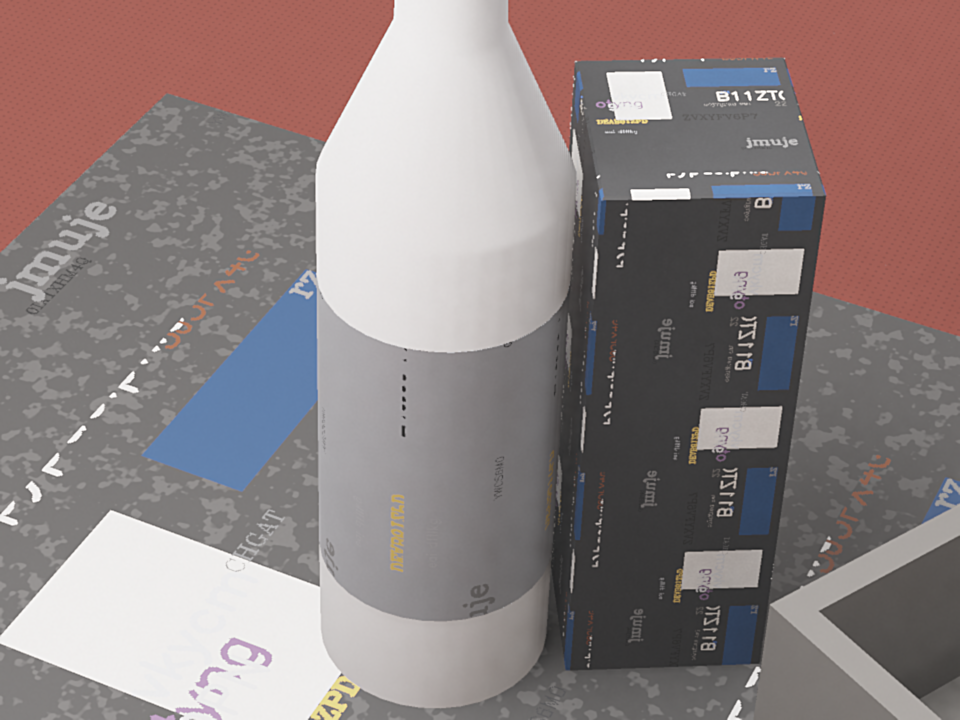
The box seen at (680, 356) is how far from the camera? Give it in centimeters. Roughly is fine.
about 79 centimeters
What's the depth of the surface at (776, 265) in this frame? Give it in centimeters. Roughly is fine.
about 77 centimeters
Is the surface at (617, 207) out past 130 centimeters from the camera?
no
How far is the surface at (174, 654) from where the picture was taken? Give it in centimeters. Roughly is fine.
about 87 centimeters
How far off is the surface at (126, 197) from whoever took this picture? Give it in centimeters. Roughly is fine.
about 107 centimeters
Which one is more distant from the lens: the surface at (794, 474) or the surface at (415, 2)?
the surface at (794, 474)
